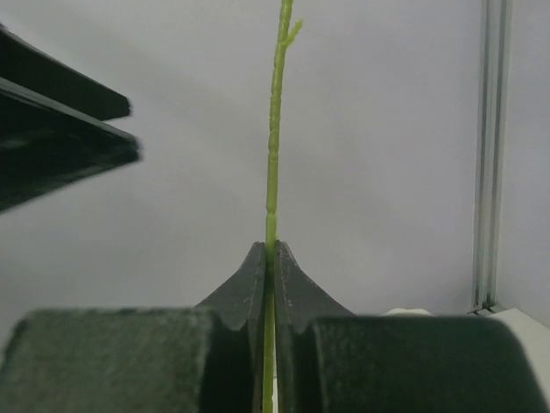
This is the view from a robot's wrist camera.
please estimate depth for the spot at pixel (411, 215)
approx. 61.8 cm

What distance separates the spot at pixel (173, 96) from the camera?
approx. 47.4 cm

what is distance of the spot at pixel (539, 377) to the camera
approx. 48.5 cm

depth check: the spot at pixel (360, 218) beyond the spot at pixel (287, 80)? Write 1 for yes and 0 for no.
1

